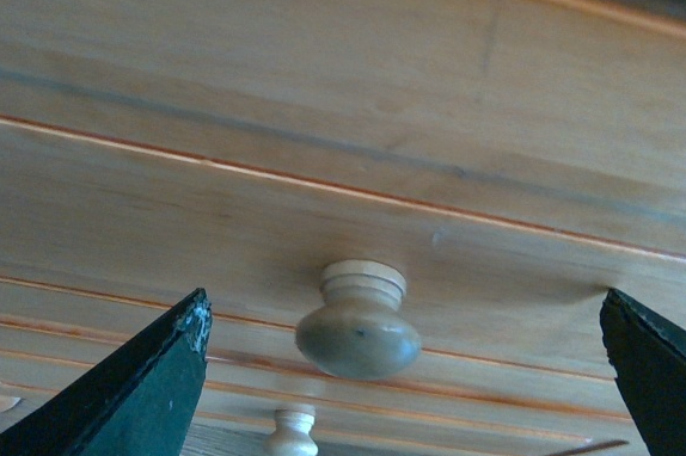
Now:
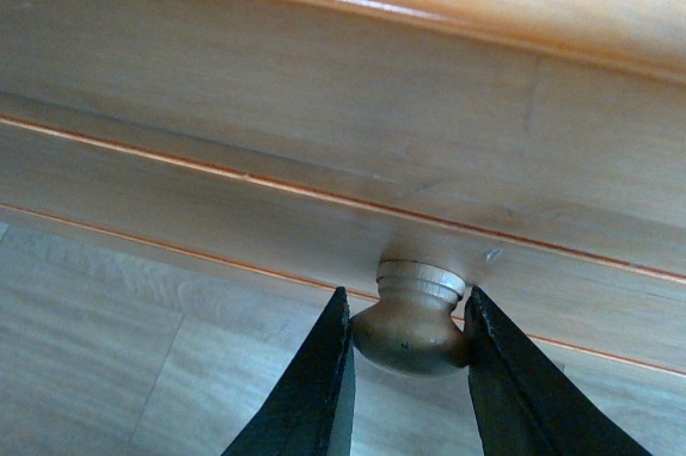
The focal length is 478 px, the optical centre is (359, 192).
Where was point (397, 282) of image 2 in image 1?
moved
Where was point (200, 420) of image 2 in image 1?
out of view
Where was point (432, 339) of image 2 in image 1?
moved
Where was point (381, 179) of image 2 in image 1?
moved
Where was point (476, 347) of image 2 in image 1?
on the gripper
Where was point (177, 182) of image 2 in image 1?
moved
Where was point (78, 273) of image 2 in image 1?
out of view
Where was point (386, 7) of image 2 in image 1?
moved
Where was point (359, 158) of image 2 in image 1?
moved
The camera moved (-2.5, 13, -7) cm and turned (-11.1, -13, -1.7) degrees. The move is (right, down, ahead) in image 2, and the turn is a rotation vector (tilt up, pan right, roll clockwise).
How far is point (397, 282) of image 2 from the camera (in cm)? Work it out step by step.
Same point in image 1: it moved, so can't triangulate
Depth: about 8.8 cm
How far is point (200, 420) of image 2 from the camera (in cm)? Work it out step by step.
Same point in image 1: out of view, so can't triangulate
Depth: about 37.4 cm
